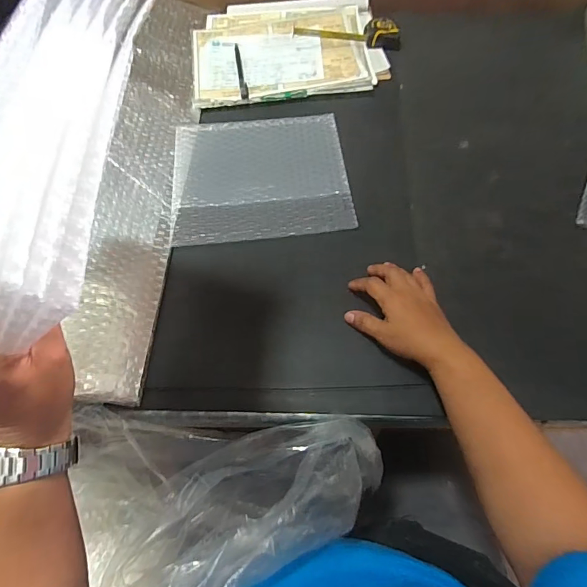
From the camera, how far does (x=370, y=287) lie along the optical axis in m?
0.466

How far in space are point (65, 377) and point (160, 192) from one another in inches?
14.21

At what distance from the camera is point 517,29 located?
0.848 metres

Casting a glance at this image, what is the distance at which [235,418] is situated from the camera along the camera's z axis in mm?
447

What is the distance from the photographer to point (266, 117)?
678 mm

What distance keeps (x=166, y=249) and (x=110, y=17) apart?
1.057ft

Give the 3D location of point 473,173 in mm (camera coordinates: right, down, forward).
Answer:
(265, -176, 608)

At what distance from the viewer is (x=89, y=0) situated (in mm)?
243

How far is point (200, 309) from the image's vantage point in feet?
1.669

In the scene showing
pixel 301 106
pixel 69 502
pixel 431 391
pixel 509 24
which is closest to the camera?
pixel 69 502

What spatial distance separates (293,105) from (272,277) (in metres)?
0.335

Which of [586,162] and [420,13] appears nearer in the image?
[586,162]

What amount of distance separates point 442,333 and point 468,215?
0.219 metres

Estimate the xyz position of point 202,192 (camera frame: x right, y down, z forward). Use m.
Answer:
(-0.130, -0.145, 0.595)

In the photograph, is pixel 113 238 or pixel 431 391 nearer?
pixel 431 391

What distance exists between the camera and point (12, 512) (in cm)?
28.0

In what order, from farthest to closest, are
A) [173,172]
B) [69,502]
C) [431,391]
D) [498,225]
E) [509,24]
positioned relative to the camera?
[509,24]
[173,172]
[498,225]
[431,391]
[69,502]

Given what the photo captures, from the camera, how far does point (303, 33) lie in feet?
2.488

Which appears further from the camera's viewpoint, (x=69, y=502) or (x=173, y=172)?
(x=173, y=172)

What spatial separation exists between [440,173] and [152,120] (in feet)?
1.490

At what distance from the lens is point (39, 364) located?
275 millimetres

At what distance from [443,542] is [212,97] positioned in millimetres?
716

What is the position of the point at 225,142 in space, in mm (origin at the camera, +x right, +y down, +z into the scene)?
(-107, -237, 650)
